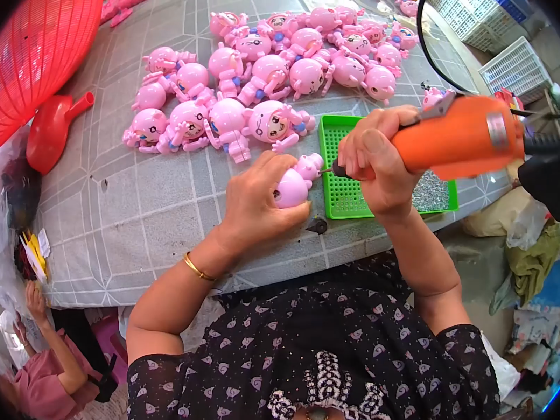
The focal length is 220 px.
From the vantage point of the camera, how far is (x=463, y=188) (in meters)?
0.32

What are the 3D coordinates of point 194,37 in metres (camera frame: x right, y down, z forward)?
(-0.169, -0.344, 0.301)

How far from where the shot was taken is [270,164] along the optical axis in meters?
0.24

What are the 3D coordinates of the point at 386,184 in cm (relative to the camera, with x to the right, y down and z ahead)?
(7.6, -1.8, 13.9)

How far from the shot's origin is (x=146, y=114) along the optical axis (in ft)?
0.82

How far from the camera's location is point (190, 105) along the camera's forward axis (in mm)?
254

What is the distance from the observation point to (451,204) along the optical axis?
288mm

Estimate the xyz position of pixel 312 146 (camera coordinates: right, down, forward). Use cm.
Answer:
(4.8, -9.3, 30.7)

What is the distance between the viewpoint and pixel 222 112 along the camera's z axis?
0.26 m

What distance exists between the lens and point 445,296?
0.708ft

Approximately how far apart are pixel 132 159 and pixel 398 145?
0.38 metres

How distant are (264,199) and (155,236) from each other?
0.20 meters

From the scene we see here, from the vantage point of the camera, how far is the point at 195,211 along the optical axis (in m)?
0.30

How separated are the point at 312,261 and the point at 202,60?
0.40m

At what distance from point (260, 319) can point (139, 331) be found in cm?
16.9

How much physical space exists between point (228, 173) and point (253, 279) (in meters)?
0.16

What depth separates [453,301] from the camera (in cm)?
20.0
